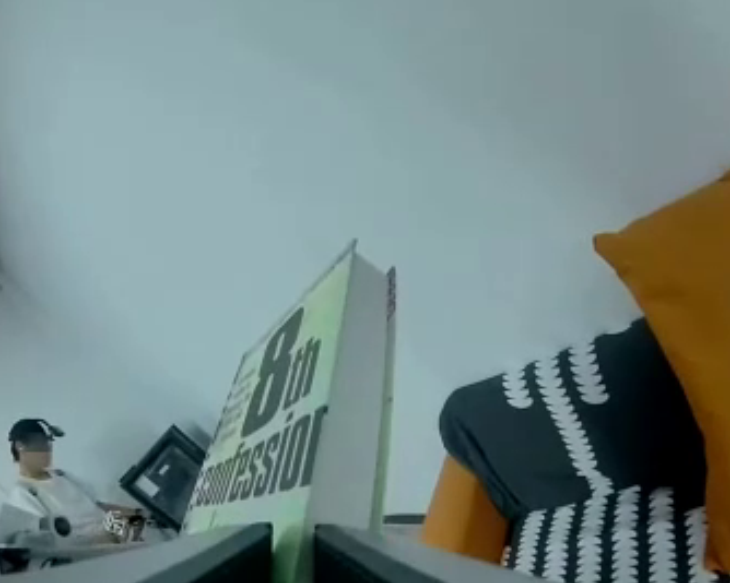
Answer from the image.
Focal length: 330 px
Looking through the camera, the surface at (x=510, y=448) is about 57.9 cm away.
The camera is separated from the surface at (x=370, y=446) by 11.4 cm.
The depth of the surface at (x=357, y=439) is 11.3 cm.
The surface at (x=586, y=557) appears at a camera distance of 35.8 cm.
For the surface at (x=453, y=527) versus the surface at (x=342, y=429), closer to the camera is the surface at (x=342, y=429).
